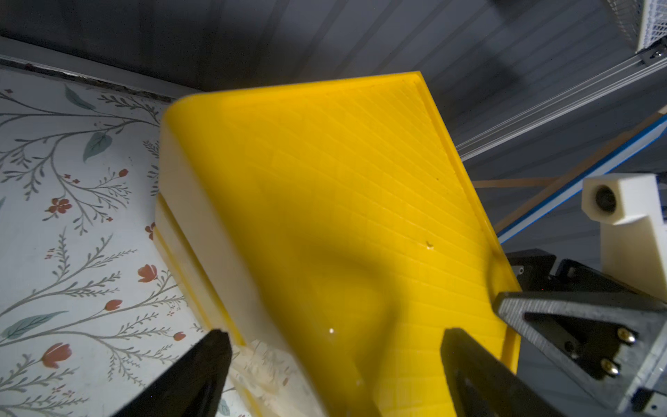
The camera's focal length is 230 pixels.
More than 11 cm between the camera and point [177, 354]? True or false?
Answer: True
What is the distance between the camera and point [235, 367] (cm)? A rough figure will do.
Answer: 16
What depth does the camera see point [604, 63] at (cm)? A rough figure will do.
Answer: 46
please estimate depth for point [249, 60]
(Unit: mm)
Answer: 302
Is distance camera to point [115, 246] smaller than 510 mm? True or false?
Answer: True
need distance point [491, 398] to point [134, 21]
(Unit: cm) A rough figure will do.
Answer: 38
